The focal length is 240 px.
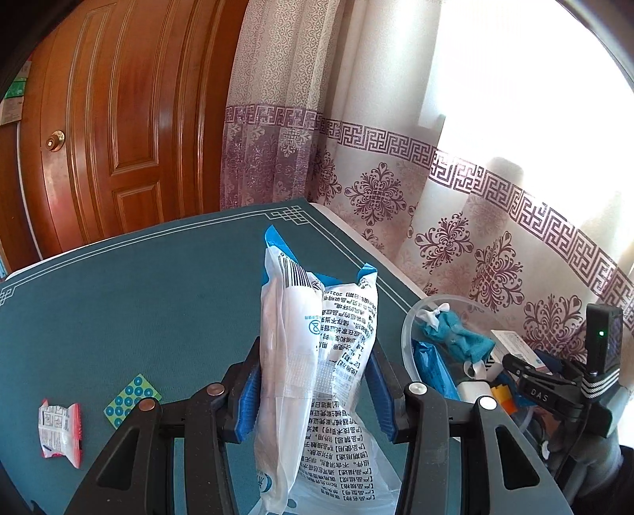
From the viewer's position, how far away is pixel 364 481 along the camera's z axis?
0.208ft

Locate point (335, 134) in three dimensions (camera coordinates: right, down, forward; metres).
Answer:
(0.039, -0.335, 0.496)

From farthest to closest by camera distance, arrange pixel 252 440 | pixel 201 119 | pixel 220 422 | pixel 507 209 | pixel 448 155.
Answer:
pixel 201 119 → pixel 507 209 → pixel 448 155 → pixel 252 440 → pixel 220 422

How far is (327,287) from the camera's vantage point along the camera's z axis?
4.15 inches

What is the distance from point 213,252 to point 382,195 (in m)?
0.361

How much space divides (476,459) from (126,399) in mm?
247

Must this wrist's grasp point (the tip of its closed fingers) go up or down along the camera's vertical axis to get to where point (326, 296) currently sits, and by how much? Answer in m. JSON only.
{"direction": "up", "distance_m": 0.027}

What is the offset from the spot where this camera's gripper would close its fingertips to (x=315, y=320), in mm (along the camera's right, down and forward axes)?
(-1, -19, -41)

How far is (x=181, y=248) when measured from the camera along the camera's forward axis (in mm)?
338

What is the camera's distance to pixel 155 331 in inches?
8.86

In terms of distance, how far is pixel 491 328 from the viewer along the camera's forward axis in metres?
0.306

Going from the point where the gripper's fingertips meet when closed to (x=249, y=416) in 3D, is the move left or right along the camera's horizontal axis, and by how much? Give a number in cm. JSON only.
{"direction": "left", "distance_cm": 2.4}

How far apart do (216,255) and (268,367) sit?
0.968 feet

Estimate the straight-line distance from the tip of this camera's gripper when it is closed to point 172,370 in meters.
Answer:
0.170

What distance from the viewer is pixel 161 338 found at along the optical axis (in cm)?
22.1

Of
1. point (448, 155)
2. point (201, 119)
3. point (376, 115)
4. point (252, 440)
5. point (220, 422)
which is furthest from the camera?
point (201, 119)

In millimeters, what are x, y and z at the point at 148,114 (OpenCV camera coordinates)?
(-563, -542, 519)

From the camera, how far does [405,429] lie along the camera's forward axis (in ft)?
0.198

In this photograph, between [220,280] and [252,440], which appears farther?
[220,280]

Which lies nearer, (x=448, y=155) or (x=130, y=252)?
(x=448, y=155)

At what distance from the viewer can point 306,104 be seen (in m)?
0.409

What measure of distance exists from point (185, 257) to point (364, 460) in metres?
0.347

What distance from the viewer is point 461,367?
25.4 centimetres

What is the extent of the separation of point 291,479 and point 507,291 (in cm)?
37.6

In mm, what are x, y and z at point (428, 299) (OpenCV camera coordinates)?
(147, 28, 304)

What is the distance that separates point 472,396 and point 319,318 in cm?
22.4

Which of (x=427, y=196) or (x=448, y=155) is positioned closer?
(x=448, y=155)
